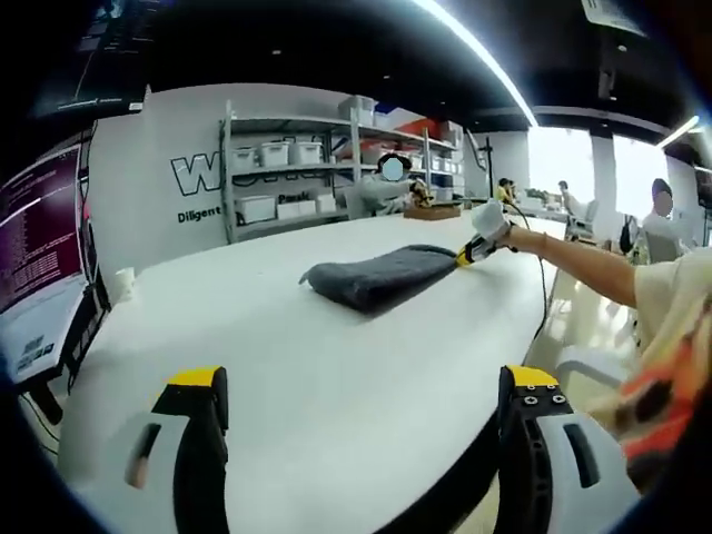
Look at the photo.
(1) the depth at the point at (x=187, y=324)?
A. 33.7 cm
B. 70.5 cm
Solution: A
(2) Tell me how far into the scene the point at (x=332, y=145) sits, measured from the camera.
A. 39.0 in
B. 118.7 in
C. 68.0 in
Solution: B
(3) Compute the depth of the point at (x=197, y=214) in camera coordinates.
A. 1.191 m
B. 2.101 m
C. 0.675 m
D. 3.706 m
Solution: B
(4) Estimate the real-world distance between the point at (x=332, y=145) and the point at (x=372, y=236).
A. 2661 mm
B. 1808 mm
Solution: A
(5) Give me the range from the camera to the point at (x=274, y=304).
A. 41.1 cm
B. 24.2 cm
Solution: A
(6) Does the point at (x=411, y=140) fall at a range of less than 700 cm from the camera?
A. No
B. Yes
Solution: B
